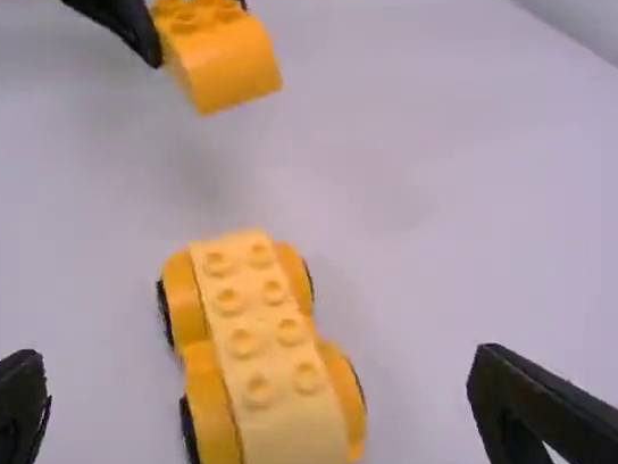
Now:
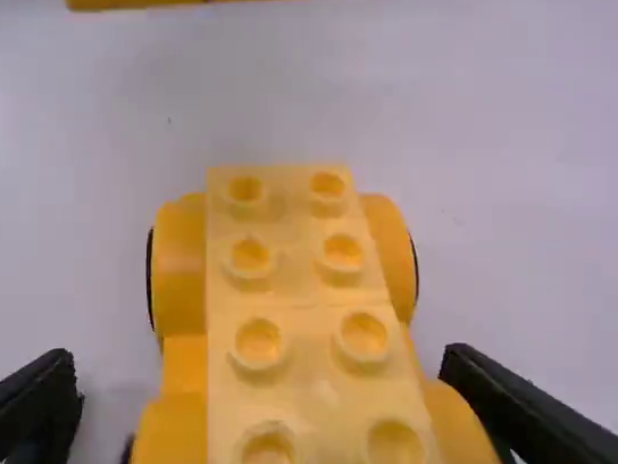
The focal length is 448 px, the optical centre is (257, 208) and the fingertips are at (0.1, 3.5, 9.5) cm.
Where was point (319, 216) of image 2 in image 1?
[258, 269]
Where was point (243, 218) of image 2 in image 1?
[219, 277]
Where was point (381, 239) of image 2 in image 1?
[288, 271]
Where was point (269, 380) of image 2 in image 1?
[250, 357]
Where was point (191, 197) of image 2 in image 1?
[180, 256]
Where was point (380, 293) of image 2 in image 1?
[293, 306]
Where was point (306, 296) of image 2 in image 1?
[260, 314]
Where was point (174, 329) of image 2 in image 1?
[190, 339]
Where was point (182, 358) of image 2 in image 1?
[198, 355]
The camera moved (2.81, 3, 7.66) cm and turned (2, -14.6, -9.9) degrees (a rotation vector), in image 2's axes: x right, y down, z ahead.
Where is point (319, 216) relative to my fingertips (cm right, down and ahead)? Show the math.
Same point in image 1: (258, 269)
Lens distortion: small
Corrected for the turn = (258, 269) rotated by (-2, 14.6, 9.9) degrees = (362, 297)
Parallax in y = 297 - 216 = 81 px
Pixels from centre = 297 - 208 = 89 px
Depth = (focal length × move down - pixels from centre × move ahead) / parallax = (448 × 3 - 89 × 7.66) / 81 = (1344 - 681.74) / 81 = 662.26 / 81 = 8.2 cm
Right of the camera = (x - centre x) × depth / focal length = (319 - 257) × 8.2 / 448 = 1.1 cm
Down from the camera = (y - centre y) × depth / focal length = (216 - 208) × 8.2 / 448 = 0.1 cm
Offset = (right, down, depth) - fingertips = (1.1, 0.1, 8.2) - (0.1, 3.5, 9.5) = (1.0, -3.4, -1.3) cm
Between the fingers? no
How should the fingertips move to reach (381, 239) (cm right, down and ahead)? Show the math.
Same point in image 1: (288, 271)
Lens distortion: small
Corrected for the turn = (288, 271) rotated by (-2, 14.6, 9.9) degrees = (394, 305)
Parallax in y = 305 - 239 = 66 px
Pixels from centre = 305 - 208 = 97 px
Depth = (focal length × move down - pixels from centre × move ahead) / parallax = (448 × 3 - 97 × 7.66) / 66 = (1344 - 743.02) / 66 = 600.98 / 66 = 9.1 cm
Right of the camera = (x - centre x) × depth / focal length = (381 - 257) × 9.1 / 448 = 2.5 cm
Down from the camera = (y - centre y) × depth / focal length = (239 - 208) × 9.1 / 448 = 0.6 cm
Offset = (right, down, depth) - fingertips = (2.5, 0.6, 9.1) - (0.1, 3.5, 9.5) = (2.4, -2.9, -0.4) cm
Between the fingers? no
